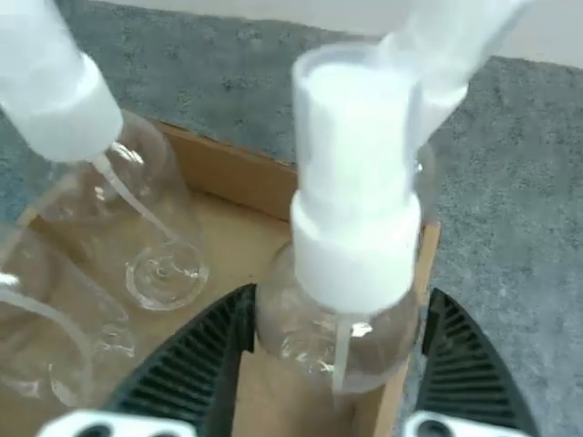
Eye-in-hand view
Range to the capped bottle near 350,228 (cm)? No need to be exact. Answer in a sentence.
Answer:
The capped bottle near 350,228 sits 7 cm from the camera.
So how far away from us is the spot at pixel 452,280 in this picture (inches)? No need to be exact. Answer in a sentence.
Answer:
The spot at pixel 452,280 has a depth from the camera of 8 in.
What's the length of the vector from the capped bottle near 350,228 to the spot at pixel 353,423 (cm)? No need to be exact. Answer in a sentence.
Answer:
Measured point to point, the capped bottle near 350,228 and the spot at pixel 353,423 are 12 cm apart.
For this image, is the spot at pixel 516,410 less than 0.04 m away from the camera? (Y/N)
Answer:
N
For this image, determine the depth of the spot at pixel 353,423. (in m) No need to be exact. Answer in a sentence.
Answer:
From the lens, the spot at pixel 353,423 is about 0.16 m away.
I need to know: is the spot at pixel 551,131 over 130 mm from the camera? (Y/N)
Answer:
Y
